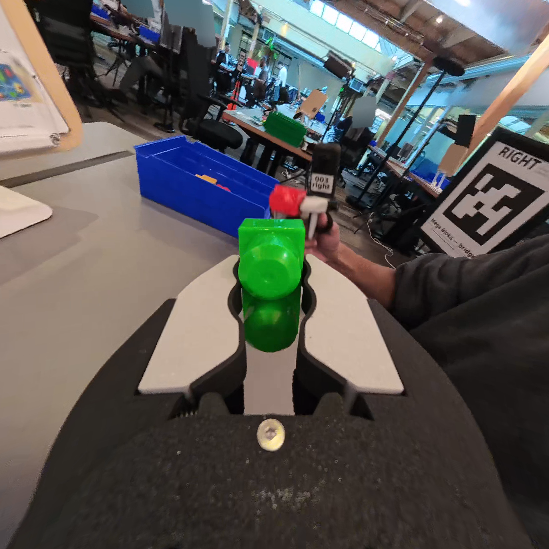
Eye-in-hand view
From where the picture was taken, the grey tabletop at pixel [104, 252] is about 366 mm away.
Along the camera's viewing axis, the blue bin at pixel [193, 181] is 463 mm out.
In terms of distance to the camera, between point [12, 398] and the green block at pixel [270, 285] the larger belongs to point [12, 398].
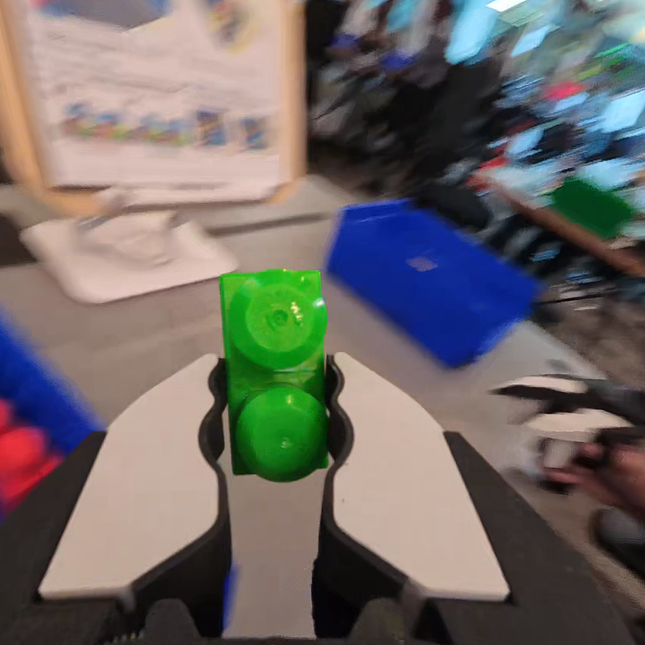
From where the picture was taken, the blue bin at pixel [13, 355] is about 246 mm away.
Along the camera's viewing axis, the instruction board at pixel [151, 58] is 402 mm out.
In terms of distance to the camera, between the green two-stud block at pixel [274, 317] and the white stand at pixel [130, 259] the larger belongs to the white stand.
